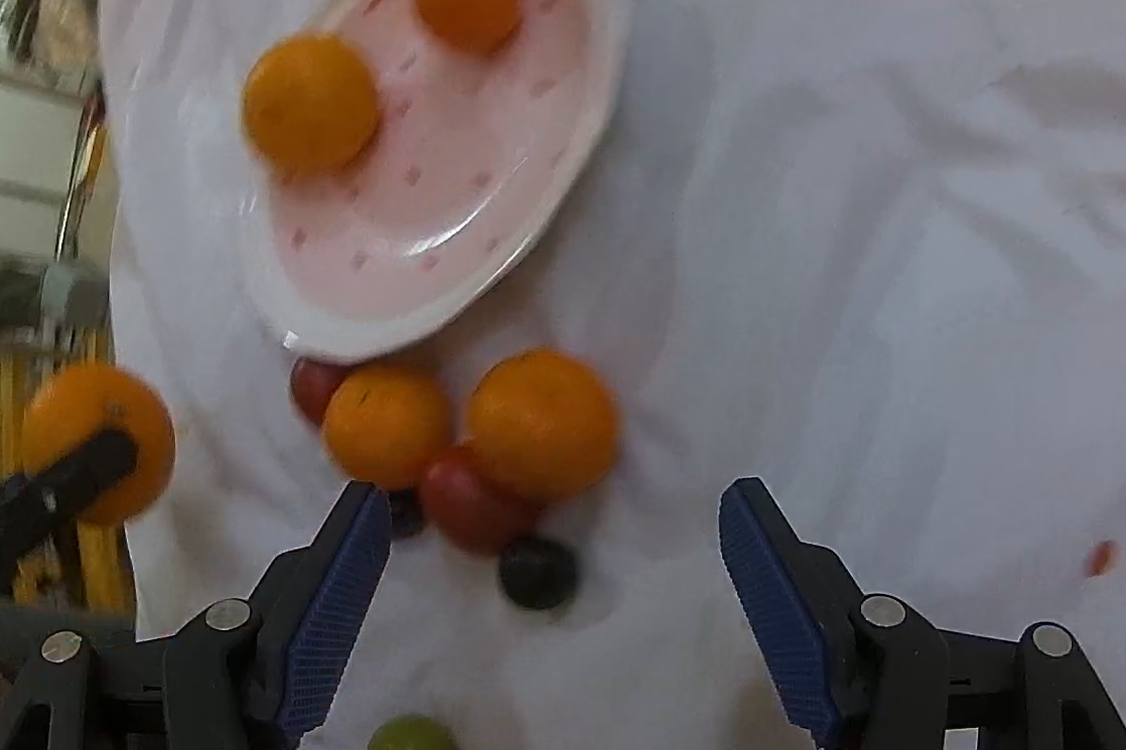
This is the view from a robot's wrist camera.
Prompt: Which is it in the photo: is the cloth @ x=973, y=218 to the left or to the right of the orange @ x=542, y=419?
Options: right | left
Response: right

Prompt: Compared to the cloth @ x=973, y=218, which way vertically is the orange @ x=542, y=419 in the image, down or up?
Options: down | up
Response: down

